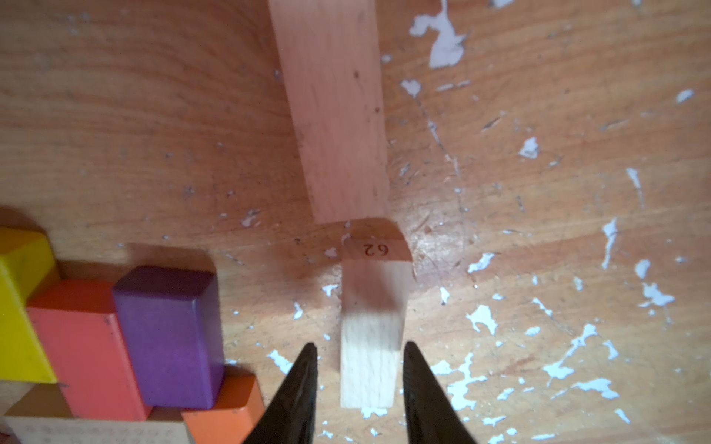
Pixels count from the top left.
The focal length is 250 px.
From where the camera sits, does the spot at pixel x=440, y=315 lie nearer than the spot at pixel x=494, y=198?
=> nope
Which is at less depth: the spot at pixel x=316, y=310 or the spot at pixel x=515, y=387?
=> spot at pixel x=316, y=310
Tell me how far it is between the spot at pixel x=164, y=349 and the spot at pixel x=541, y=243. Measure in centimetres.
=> 15.5
